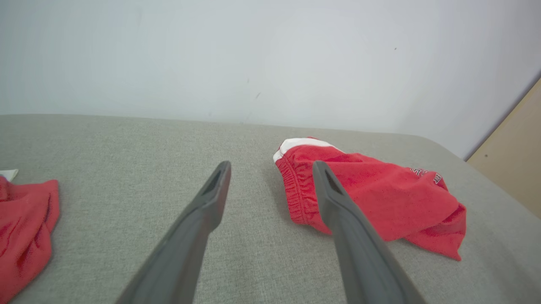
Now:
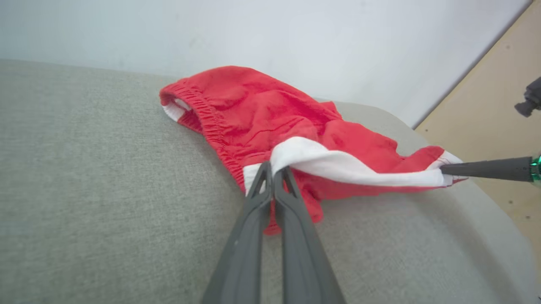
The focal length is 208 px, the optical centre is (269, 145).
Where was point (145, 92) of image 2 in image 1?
[234, 138]
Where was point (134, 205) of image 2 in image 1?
[241, 202]
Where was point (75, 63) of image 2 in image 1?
[179, 116]
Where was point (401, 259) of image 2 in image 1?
[415, 257]
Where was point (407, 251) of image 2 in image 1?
[421, 253]
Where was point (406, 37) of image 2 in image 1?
[445, 72]
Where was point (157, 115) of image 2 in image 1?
[244, 153]
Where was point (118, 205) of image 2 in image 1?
[233, 201]
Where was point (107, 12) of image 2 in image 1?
[203, 82]
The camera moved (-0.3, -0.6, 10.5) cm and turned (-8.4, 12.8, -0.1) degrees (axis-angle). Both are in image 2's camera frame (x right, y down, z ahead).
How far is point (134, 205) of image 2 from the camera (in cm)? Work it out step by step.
In image 1: (241, 202)
Lens distortion: small
Without the rotation = (241, 202) rotated by (8.4, -12.8, 0.1) degrees = (193, 172)
Parallax in x = 193 − 134 = 59 px
Pixels from centre = 193 − 269 = -76 px
Depth = (focal length × move right − pixels from centre × move ahead) ÷ parallax = (208 × (-0.3) − (-76) × 10.5) ÷ 59 = (-62.4 − (-798)) ÷ 59 = 735.6 ÷ 59 = 12.5 cm
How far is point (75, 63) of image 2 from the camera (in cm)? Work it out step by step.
In image 1: (179, 116)
Lens distortion: too large to triangulate
Depth ≈ 34.1 cm
